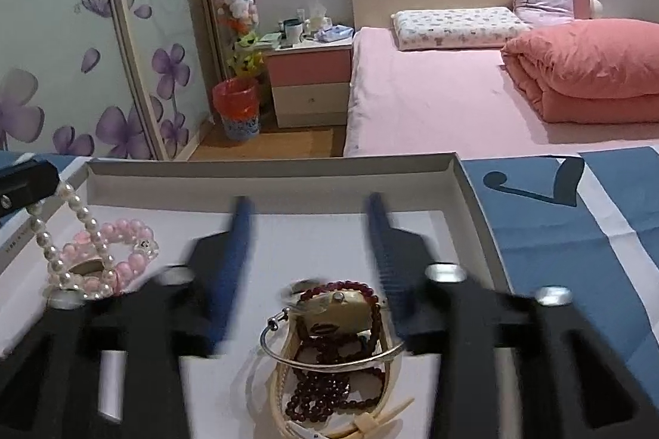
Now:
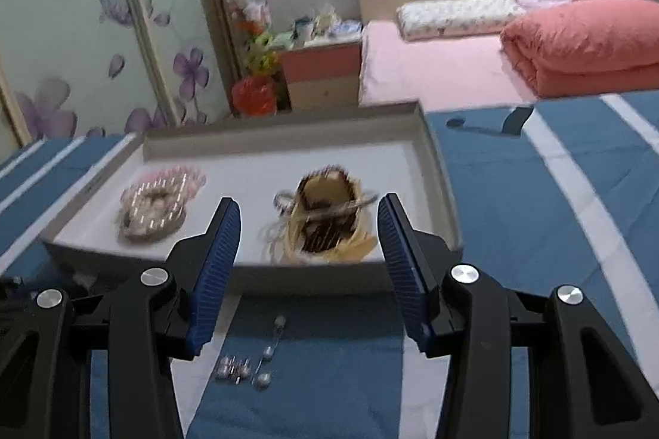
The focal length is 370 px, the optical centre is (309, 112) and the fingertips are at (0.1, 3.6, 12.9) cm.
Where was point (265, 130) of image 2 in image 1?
[243, 178]
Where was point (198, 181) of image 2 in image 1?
[147, 251]
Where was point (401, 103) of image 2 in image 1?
[429, 155]
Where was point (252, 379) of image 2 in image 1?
out of view
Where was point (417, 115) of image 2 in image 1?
[452, 174]
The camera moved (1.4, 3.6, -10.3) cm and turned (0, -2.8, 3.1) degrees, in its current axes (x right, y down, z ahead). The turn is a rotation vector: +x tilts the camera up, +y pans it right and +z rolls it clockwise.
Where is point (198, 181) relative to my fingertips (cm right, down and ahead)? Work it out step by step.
Match in image 1: (147, 251)
Lens distortion: too large to triangulate
Estimated depth ≈ 34.2 cm
Right of the camera ≈ -10.8 cm
Down from the camera ≈ 6.7 cm
From the fingertips = (right, down, depth) - fingertips = (-10.8, 6.7, 34.2) - (0.1, 3.6, 12.9) = (-10.9, 3.1, 21.3) cm
Would the fingertips close on that exact spot? no
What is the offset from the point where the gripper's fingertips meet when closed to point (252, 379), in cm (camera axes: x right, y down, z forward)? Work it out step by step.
Match in image 1: out of view, so can't triangulate
Estimated depth ≈ 15.6 cm
Right of the camera ≈ -3.0 cm
Down from the camera ≈ 14.2 cm
From the fingertips = (right, down, depth) - fingertips = (-3.0, 14.2, 15.6) - (0.1, 3.6, 12.9) = (-3.1, 10.6, 2.7) cm
Would the fingertips close on that exact spot? no
